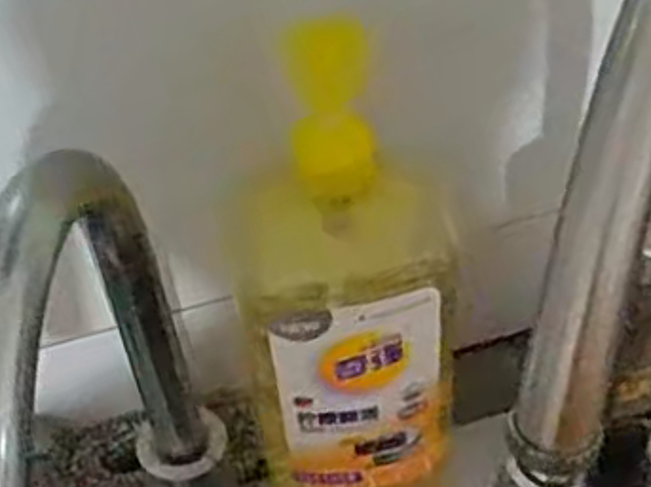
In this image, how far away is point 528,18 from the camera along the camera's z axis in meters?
0.476

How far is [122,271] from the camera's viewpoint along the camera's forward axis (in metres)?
0.400

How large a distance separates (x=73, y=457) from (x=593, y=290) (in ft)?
1.243

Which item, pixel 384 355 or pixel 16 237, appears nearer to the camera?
pixel 16 237

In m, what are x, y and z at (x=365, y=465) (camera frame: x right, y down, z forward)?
(0.021, 0.117, 0.559)

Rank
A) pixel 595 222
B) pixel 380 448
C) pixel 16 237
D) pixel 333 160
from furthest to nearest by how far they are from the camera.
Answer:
pixel 380 448
pixel 333 160
pixel 16 237
pixel 595 222

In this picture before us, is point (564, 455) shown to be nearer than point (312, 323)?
Yes

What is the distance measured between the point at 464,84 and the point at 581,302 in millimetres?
233

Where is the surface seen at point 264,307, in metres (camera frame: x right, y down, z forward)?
(-0.027, 0.028, 0.465)

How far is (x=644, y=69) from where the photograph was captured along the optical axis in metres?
0.271

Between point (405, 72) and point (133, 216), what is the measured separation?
0.163 m

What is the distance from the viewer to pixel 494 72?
1.578 feet

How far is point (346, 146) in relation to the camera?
451 mm

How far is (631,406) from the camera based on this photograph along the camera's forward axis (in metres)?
0.522

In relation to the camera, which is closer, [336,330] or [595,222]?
[595,222]

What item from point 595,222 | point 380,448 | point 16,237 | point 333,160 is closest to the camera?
point 595,222

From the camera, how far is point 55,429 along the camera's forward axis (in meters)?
0.564

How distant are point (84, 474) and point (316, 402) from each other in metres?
0.147

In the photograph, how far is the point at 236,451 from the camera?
59.2cm

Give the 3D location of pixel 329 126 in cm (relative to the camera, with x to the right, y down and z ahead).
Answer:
(0.2, -5.0, 44.8)

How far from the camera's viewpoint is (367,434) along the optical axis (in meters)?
0.534

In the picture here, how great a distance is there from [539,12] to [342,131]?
0.349ft

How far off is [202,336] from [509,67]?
22.9 centimetres
